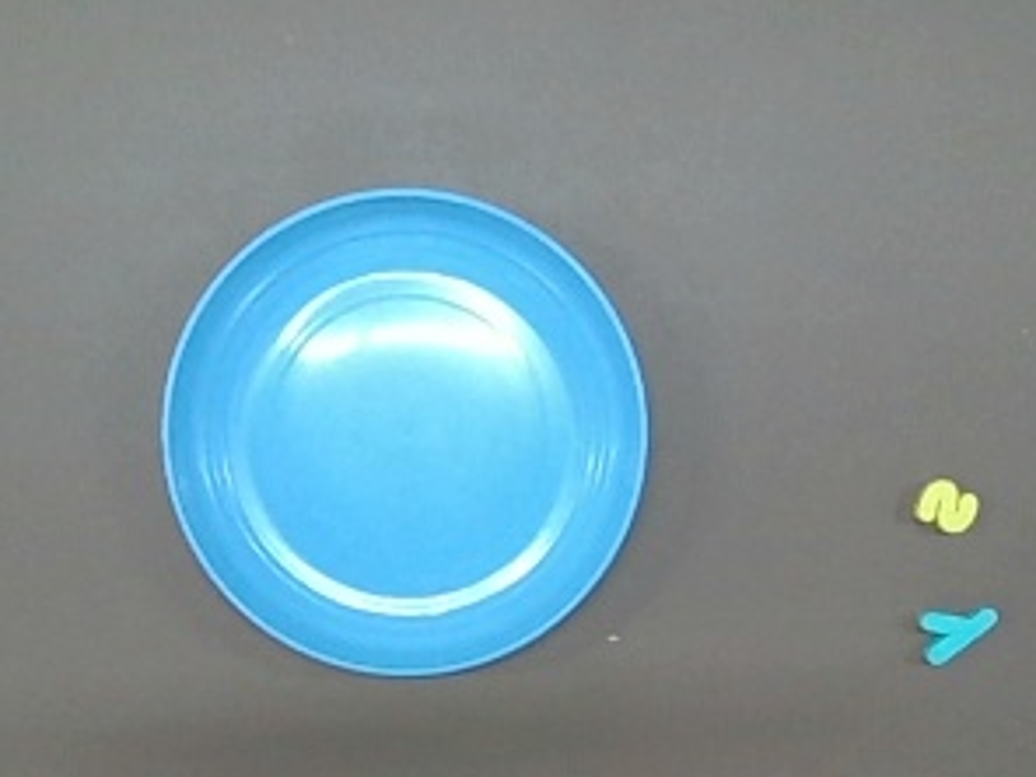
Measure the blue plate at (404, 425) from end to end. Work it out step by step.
Physical size ≈ 19.6 cm
Edges: (406, 190), (406, 673)
Size in pixels = 673 − 190 = 483 px
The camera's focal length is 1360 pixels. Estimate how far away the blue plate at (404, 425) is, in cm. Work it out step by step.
Depth = focal length × physical size ÷ size in pixels = 1360 × 19.6 ÷ 483 = 55.2 cm
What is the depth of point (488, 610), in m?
0.57
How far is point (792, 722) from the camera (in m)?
0.59
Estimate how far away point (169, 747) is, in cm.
59.4
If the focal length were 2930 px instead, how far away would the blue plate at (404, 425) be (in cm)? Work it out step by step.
Depth = focal length × physical size ÷ size in pixels = 2930 × 19.6 ÷ 483 = 118.9 cm
